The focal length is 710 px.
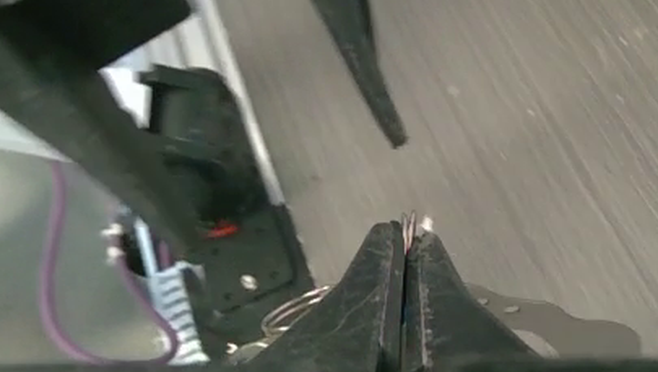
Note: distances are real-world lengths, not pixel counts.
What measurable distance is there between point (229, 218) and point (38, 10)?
14.99 inches

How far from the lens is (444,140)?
57.8cm

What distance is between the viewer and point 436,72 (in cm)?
60.4

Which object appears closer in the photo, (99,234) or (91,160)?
(91,160)

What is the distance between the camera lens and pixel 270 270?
22.37 inches

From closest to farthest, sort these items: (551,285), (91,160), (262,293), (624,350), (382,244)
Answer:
(382,244) < (91,160) < (624,350) < (551,285) < (262,293)

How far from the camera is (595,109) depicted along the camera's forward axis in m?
0.549

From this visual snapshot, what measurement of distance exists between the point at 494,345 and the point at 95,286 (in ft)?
1.902

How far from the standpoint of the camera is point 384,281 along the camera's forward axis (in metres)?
0.108

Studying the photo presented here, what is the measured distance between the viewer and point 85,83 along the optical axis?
21.5cm

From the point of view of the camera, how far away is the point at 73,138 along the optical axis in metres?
0.200

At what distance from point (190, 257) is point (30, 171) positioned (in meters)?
0.510

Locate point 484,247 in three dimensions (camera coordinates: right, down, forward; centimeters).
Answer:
(12.1, 4.8, 53.5)

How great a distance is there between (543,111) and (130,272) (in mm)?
368

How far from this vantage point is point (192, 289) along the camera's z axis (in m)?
0.584

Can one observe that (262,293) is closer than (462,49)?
Yes

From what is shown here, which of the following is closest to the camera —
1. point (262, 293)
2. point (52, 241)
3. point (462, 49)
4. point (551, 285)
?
point (551, 285)

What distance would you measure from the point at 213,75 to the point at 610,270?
0.322 meters

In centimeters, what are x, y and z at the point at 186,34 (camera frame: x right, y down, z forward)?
(-13.5, -14.6, 69.5)

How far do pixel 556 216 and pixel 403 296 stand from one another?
453 millimetres

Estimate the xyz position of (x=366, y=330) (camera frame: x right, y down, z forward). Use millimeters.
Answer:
(5, 18, 90)

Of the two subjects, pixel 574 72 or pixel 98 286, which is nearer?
pixel 574 72

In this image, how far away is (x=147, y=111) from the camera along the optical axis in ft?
1.583
